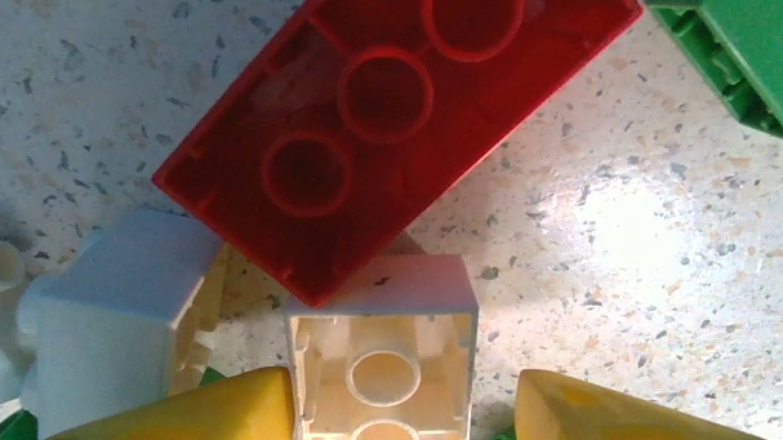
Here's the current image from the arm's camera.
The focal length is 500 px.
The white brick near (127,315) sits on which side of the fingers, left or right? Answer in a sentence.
In this image, the white brick near (127,315) sits on the gripper's left.

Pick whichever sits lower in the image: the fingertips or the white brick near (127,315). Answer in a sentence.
In the image, the fingertips appear lower than the white brick near (127,315).

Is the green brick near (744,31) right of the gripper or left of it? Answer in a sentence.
To center on the green brick near (744,31), the arm must translate right.

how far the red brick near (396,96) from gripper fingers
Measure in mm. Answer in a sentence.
Distance from the claw tips to the red brick near (396,96) is estimated at 55mm.

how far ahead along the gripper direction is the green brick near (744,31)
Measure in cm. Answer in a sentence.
In the pointing direction, the distance still to close between the jaws and the green brick near (744,31) is 1.0cm.

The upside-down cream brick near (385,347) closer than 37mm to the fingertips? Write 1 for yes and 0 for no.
1

